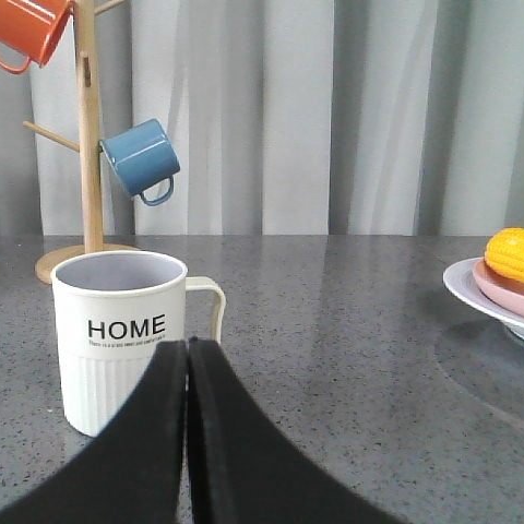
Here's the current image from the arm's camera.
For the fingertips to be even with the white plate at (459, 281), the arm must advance 34 centimetres.
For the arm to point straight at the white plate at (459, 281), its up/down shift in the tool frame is 13 centimetres down.
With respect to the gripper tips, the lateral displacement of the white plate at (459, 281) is 24 centimetres right.
